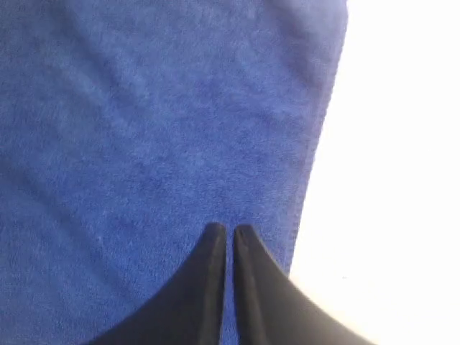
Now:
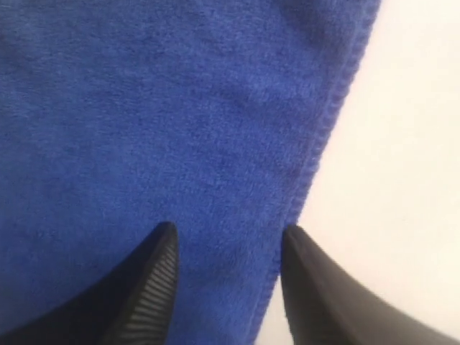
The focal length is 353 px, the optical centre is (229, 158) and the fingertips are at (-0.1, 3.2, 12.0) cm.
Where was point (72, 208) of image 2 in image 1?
[161, 199]
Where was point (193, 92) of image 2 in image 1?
[239, 116]
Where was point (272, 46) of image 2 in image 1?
[284, 87]
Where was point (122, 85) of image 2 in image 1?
[195, 113]
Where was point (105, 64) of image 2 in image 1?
[185, 100]
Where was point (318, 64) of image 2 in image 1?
[309, 97]
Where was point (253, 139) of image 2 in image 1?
[276, 143]
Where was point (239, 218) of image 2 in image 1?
[270, 196]
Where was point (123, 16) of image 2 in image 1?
[198, 71]
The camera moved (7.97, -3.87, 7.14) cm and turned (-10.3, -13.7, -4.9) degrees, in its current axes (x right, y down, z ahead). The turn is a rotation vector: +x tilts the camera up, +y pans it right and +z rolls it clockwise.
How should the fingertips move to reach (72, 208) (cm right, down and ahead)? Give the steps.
Match in image 1: (161, 199)
Lens distortion: small
Corrected for the turn = (161, 199) rotated by (10.3, 13.7, 4.9) degrees = (246, 133)
Parallax in x = 246 - 72 = 174 px
Pixels from centre = 246 - 229 = 17 px
Depth = (focal length · move right - pixels from centre · move ahead) / parallax = (353 · 7.97 - 17 · 7.14) / 174 = (2813.41 - 121.38) / 174 = 2692.03 / 174 = 15.5 cm
Right of the camera = (x - centre x) · depth / focal length = (72 - 229) · 15.5 / 353 = -6.9 cm
Down from the camera = (y - centre y) · depth / focal length = (208 - 158) · 15.5 / 353 = 2.2 cm
From the fingertips = (right, down, depth) - fingertips = (-6.9, 2.2, 15.5) - (-0.1, 3.2, 12.0) = (-6.8, -1.0, 3.5) cm
Between the fingers? no
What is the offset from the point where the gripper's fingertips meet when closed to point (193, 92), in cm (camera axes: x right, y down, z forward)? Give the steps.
Match in image 1: (239, 116)
Lens distortion: small
Corrected for the turn = (239, 116) rotated by (10.3, 13.7, 4.9) degrees = (335, 51)
Parallax in x = 335 - 193 = 142 px
Pixels from centre = 335 - 229 = 106 px
Depth = (focal length · move right - pixels from centre · move ahead) / parallax = (353 · 7.97 - 106 · 7.14) / 142 = (2813.41 - 756.84) / 142 = 2056.57 / 142 = 14.5 cm
Right of the camera = (x - centre x) · depth / focal length = (193 - 229) · 14.5 / 353 = -1.5 cm
Down from the camera = (y - centre y) · depth / focal length = (92 - 158) · 14.5 / 353 = -2.7 cm
From the fingertips = (right, down, depth) - fingertips = (-1.5, -2.7, 14.5) - (-0.1, 3.2, 12.0) = (-1.4, -5.9, 2.5) cm
Between the fingers? no
